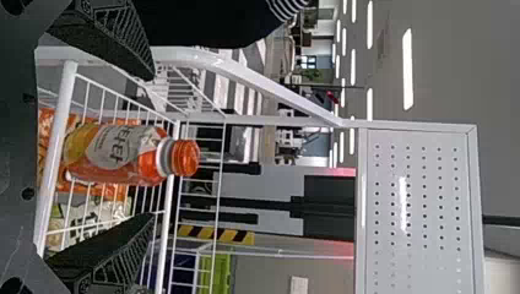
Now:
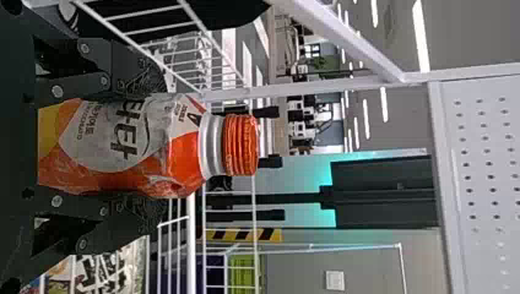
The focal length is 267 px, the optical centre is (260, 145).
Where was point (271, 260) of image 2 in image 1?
[241, 261]
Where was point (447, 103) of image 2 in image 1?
[369, 146]
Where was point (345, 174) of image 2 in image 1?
[316, 187]
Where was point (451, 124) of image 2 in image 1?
[371, 162]
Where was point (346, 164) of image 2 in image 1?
[318, 179]
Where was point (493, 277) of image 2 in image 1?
[384, 277]
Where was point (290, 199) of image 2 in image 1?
[263, 205]
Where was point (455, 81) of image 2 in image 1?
[378, 130]
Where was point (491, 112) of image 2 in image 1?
[399, 156]
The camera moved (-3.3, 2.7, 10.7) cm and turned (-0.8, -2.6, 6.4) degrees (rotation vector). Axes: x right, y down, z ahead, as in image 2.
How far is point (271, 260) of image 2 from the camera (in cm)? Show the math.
Same point in image 1: (241, 261)
Lens distortion: small
With the camera's turn undone = (241, 261) rotated by (0.8, 2.6, -6.4) degrees = (266, 257)
Shift in x = 266 − 271 = -5 px, too small to triangulate
Depth by eye ≈ 192.5 cm
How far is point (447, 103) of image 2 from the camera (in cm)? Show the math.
Same point in image 1: (369, 146)
Lens distortion: small
With the camera's turn undone = (369, 146) rotated by (0.8, 2.6, -6.4) degrees = (383, 129)
Shift in x = 383 − 447 = -64 px
Pixels from centre = 383 − 260 = 123 px
Depth = (focal length × move right − pixels from centre × move ahead) / shift = (267 × (-3.3) − 123 × 10.7) / (-64) = (-881.1 − 1316.1) / (-64) = -2197.2 / (-64) = 34.3 cm
